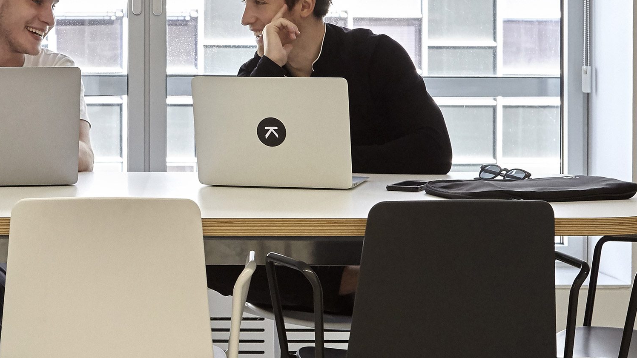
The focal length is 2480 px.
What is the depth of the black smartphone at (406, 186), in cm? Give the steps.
Opposite edges: (386, 185), (425, 187)
Physical size across the line of sight ~ 7.1 cm
Size in pixels = sqrt((425 - 386)**2 + (187 - 185)**2) = 39 px
Depth = focal length * physical size / size in pixels = 2480 * 7.1 / 39 = 451.5 cm
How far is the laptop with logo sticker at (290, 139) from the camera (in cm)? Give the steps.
Opposite edges: (193, 131), (350, 133)
Physical size across the line of sight ~ 29.2 cm
Size in pixels = sqrt((350 - 193)**2 + (133 - 131)**2) = 157 px
Depth = focal length * physical size / size in pixels = 2480 * 29.2 / 157 = 461.2 cm
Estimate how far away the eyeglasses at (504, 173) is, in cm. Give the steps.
Opposite edges: (478, 172), (531, 174)
Physical size across the line of sight ~ 9.8 cm
Size in pixels = sqrt((531 - 478)**2 + (174 - 172)**2) = 53 px
Depth = focal length * physical size / size in pixels = 2480 * 9.8 / 53 = 458.6 cm
